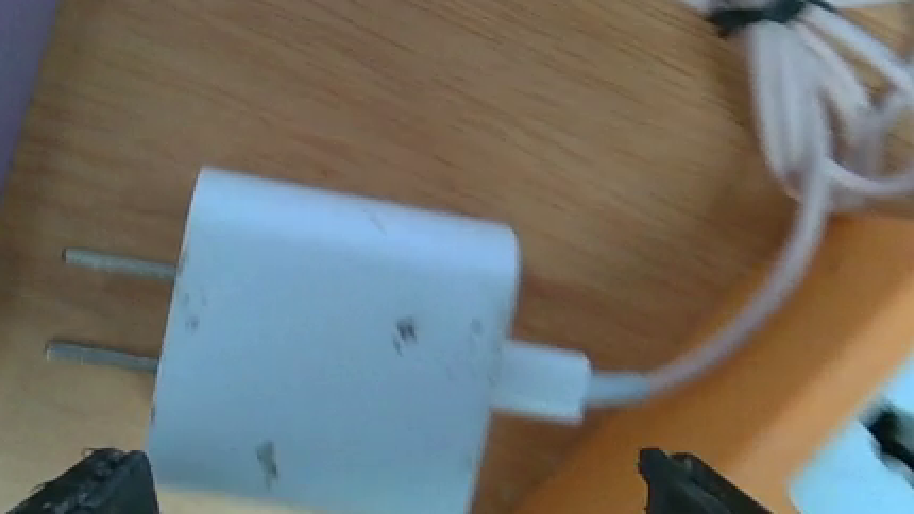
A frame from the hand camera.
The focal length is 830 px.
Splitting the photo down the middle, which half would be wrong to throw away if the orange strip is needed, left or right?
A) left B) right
B

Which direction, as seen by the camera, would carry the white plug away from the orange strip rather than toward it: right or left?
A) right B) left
B

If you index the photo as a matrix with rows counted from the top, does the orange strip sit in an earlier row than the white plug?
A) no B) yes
A

